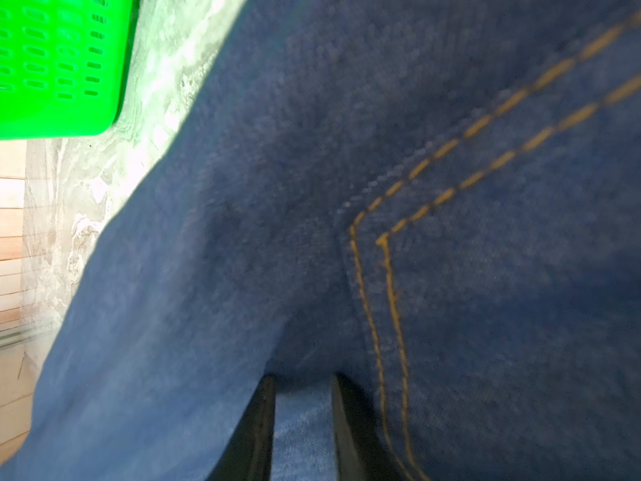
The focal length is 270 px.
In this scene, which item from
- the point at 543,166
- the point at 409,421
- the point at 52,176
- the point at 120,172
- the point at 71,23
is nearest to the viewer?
the point at 543,166

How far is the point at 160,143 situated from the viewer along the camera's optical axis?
14.9 cm

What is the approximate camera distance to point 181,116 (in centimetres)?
13.4

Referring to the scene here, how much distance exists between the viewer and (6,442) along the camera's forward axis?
1.801 feet

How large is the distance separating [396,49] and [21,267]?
723 millimetres

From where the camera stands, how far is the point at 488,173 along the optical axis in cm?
6.2

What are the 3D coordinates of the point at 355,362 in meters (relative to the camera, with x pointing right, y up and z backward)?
(0.011, -0.037, -0.088)

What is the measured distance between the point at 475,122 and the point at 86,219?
0.305 m

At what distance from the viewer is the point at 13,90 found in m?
0.121

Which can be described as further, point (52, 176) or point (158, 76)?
point (52, 176)

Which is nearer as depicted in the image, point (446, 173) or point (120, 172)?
point (446, 173)

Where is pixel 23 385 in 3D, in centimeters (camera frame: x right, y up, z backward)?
(-71.8, -32.7, -60.8)

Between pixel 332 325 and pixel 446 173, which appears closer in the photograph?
pixel 446 173

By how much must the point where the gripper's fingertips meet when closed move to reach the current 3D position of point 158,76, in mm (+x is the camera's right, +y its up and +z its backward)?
(-83, 134, -47)

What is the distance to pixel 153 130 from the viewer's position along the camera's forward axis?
15.2 cm

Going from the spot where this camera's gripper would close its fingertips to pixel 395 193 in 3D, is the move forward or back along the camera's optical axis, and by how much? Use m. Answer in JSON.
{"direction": "back", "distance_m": 0.022}

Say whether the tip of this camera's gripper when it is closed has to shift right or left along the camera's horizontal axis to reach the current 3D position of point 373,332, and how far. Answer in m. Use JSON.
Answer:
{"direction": "right", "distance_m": 0.023}

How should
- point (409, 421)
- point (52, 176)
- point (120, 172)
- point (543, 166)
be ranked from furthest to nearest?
point (52, 176), point (120, 172), point (409, 421), point (543, 166)

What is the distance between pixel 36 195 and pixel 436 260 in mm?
496

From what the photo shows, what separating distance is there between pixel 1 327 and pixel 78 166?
2.300 feet

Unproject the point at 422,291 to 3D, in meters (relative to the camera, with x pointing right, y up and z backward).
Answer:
(0.027, -0.013, -0.074)

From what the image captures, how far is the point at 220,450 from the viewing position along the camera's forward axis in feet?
0.433

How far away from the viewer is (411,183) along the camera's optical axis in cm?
7.2

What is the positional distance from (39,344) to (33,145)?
0.364 metres

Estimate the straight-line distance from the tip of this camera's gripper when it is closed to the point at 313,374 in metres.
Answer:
0.006

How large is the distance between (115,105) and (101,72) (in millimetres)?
22

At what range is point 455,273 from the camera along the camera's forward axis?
0.069 meters
